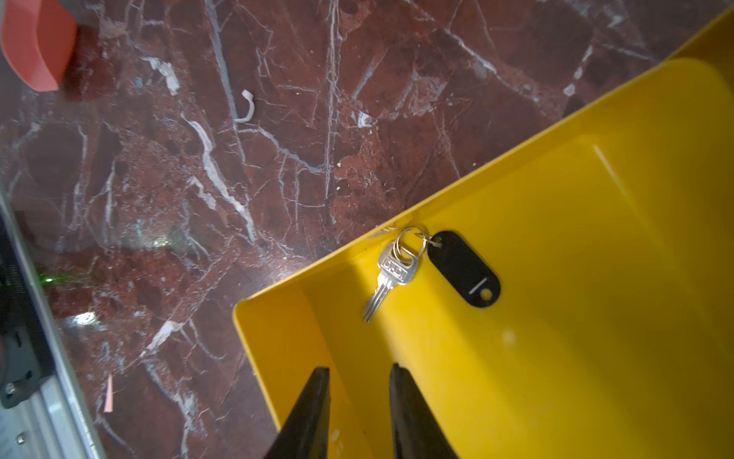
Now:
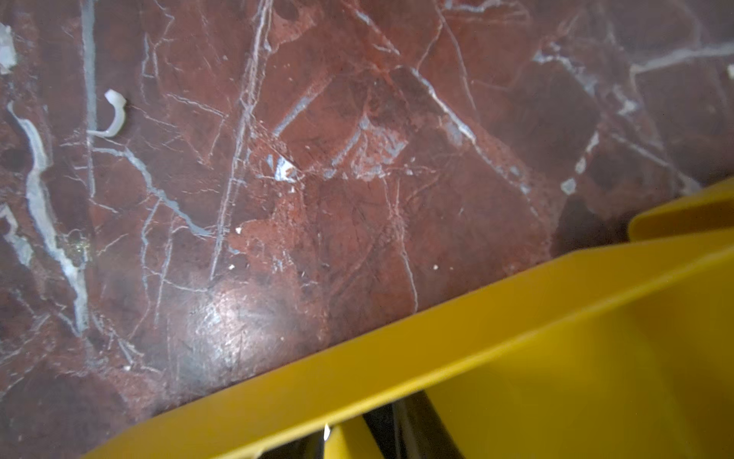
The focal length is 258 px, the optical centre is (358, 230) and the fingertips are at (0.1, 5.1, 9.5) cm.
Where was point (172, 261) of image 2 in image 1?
[300, 191]
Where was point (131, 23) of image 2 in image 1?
[246, 42]
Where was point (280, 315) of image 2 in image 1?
[373, 212]
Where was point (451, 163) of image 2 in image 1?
[480, 91]
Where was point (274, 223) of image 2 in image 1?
[361, 156]
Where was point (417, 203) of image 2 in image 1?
[457, 123]
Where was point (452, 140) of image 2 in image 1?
[479, 75]
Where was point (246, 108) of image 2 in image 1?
[331, 83]
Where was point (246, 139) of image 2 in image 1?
[334, 104]
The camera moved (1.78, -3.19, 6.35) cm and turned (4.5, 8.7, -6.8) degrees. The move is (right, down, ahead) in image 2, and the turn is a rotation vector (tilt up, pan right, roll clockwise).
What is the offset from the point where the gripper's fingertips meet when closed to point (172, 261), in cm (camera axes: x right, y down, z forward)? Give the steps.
Match in image 1: (300, 191)
Lens distortion: small
Without the rotation = (300, 191) rotated by (-4.5, -8.7, 6.8) degrees = (262, 201)
Disparity in x = 262 − 172 = 90 px
Pixels from centre = 262 − 358 = -96 px
Depth = (focal length × move right − pixels from centre × move ahead) / disparity = (258 × 1.78 − (-96) × 6.35) / 90 = (459.24 − (-609.6)) / 90 = 1068.84 / 90 = 11.9 cm
Right of the camera = (x − centre x) × depth / focal length = (172 − 358) × 11.9 / 258 = -8.6 cm
Down from the camera = (y − centre y) × depth / focal length = (261 − 230) × 11.9 / 258 = 1.4 cm
From the fingertips = (right, down, depth) − fingertips = (-8.6, 1.4, 11.9) − (0.1, 5.1, 9.5) = (-8.7, -3.7, 2.4) cm
Between the fingers? no
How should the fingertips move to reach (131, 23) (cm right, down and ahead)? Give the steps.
Match in image 1: (246, 42)
Lens distortion: small
Without the rotation = (246, 42) rotated by (-4.5, -8.7, 6.8) degrees = (227, 45)
Disparity in x = 227 − 131 = 96 px
Pixels from centre = 227 − 358 = -131 px
Depth = (focal length × move right − pixels from centre × move ahead) / disparity = (258 × 1.78 − (-131) × 6.35) / 96 = (459.24 − (-831.85)) / 96 = 1291.09 / 96 = 13.4 cm
Right of the camera ≈ -11.8 cm
Down from the camera ≈ -10.1 cm
From the fingertips = (right, down, depth) − fingertips = (-11.8, -10.1, 13.4) − (0.1, 5.1, 9.5) = (-11.9, -15.2, 3.9) cm
Between the fingers? no
